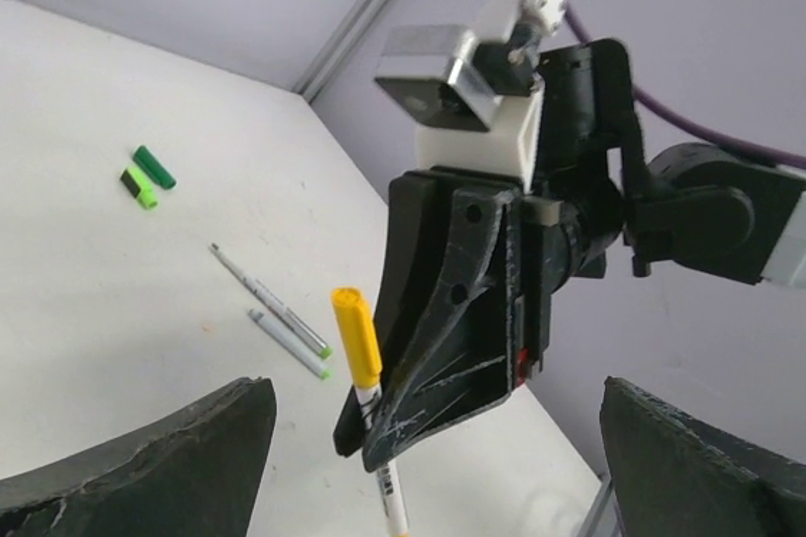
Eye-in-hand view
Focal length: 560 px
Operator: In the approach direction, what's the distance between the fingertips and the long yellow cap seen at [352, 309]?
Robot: About 2.1 in.
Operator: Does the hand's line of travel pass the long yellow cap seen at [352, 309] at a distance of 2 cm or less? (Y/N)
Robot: N.
